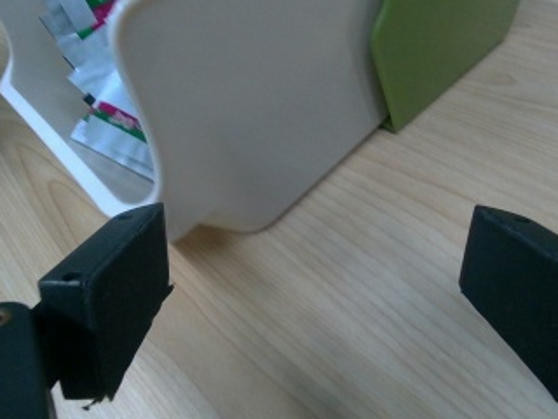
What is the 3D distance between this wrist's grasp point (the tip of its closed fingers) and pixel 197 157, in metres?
0.040

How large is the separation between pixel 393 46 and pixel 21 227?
0.199 metres

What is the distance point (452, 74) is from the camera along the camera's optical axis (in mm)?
212

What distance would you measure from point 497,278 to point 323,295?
0.256ft

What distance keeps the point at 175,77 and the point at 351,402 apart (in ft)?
0.380

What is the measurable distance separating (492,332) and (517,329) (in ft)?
0.222

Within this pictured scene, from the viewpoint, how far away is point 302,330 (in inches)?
5.73

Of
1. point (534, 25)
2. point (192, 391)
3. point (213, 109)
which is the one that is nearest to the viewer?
point (213, 109)

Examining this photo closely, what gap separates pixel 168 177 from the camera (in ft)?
0.369

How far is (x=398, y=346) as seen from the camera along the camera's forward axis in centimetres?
13.8

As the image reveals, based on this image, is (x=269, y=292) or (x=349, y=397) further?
(x=269, y=292)

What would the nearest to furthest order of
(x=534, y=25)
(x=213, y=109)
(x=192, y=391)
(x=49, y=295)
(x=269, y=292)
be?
(x=49, y=295) < (x=213, y=109) < (x=192, y=391) < (x=269, y=292) < (x=534, y=25)

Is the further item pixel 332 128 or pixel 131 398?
pixel 332 128

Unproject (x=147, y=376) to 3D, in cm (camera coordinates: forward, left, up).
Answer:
(14.2, 4.9, -6.3)

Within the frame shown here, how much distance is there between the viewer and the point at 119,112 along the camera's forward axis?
0.142m

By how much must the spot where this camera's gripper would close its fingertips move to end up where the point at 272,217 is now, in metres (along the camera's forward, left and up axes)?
(0.061, 0.011, 0.003)

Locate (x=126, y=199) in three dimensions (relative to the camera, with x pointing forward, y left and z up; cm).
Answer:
(11.4, 4.6, 0.3)

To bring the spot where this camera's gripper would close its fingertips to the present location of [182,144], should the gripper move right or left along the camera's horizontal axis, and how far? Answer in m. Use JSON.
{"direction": "left", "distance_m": 0.036}

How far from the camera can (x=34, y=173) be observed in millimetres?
219

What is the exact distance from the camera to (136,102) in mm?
92

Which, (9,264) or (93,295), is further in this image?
(9,264)

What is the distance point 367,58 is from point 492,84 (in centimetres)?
11.0

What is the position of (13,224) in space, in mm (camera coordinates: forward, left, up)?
(197, 139, -8)

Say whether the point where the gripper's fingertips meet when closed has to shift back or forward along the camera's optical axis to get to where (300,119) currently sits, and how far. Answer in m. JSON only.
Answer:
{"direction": "forward", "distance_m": 0.034}

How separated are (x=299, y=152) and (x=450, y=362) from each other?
9.6 cm

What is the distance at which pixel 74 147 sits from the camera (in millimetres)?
141

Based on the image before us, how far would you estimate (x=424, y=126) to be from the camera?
20.6 centimetres
